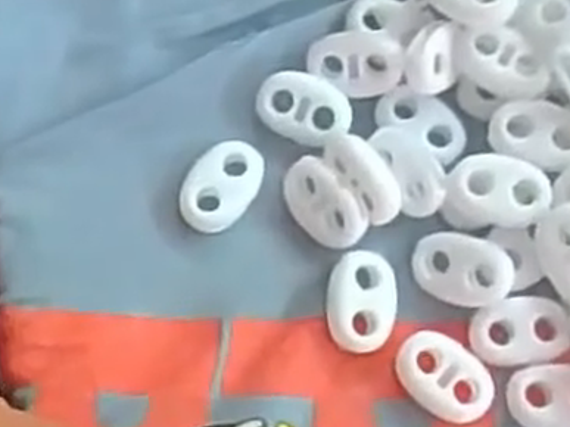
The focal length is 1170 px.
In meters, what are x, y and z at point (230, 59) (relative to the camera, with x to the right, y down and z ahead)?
(-0.013, -0.036, 0.277)

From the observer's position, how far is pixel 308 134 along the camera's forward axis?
10.75 inches

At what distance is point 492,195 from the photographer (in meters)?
0.262

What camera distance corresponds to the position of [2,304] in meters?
0.264

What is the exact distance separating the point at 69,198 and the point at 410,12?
0.092 m

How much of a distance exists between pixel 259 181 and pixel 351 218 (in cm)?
2.4

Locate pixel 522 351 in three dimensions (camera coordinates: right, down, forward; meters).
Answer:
(0.052, 0.031, 0.261)

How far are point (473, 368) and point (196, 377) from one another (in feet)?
0.201

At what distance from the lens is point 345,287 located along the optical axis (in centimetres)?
26.1

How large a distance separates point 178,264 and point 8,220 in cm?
4.1

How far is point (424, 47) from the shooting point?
26.7 centimetres

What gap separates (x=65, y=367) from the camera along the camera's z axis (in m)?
0.259

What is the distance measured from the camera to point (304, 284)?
0.267m

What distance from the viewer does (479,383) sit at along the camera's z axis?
25.8 centimetres

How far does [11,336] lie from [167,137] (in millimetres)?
59

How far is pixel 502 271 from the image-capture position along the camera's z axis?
0.852ft

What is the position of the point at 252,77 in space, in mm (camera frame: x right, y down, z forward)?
(-8, -32, 277)
